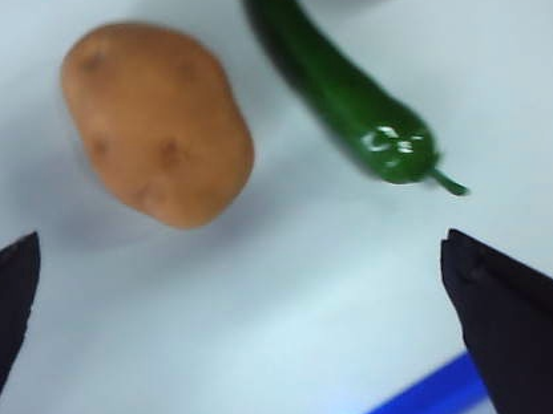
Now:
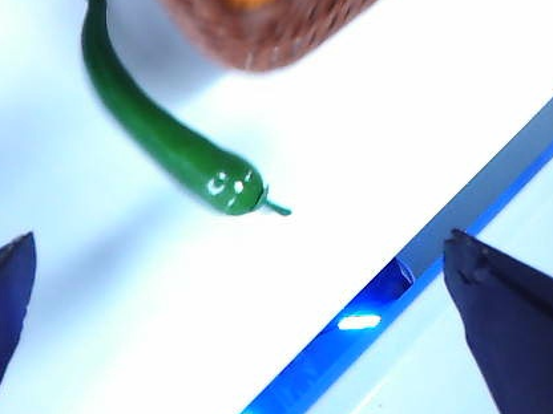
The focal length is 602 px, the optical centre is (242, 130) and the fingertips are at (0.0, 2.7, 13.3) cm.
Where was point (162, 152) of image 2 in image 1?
[315, 88]
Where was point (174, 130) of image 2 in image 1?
[335, 65]
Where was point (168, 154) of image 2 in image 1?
[322, 92]
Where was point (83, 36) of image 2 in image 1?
out of view
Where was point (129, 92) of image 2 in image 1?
[288, 12]
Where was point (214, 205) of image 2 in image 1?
[369, 164]
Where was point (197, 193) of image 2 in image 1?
[350, 146]
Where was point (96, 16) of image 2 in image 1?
out of view
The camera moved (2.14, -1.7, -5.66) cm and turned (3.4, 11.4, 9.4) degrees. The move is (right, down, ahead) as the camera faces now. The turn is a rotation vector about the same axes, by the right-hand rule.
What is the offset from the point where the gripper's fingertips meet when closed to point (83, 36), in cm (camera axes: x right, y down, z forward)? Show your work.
Match in image 1: out of view, so can't triangulate
Estimated depth ≈ 34.0 cm
Right of the camera = (x - centre x) * depth / focal length = (83 - 242) * 34.0 / 602 = -9.0 cm
Down from the camera = (y - centre y) * depth / focal length = (36 - 130) * 34.0 / 602 = -5.3 cm
Offset = (right, down, depth) - fingertips = (-9.0, -5.3, 34.0) - (0.0, 2.7, 13.3) = (-9.0, -8.0, 20.7) cm
Between the fingers? no
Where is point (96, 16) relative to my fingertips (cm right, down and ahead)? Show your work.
Match in image 1: out of view, so can't triangulate
Estimated depth ≈ 34.4 cm
Right of the camera = (x - centre x) * depth / focal length = (96 - 242) * 34.4 / 602 = -8.3 cm
Down from the camera = (y - centre y) * depth / focal length = (16 - 130) * 34.4 / 602 = -6.5 cm
Offset = (right, down, depth) - fingertips = (-8.3, -6.5, 34.4) - (0.0, 2.7, 13.3) = (-8.3, -9.2, 21.1) cm
Between the fingers? no
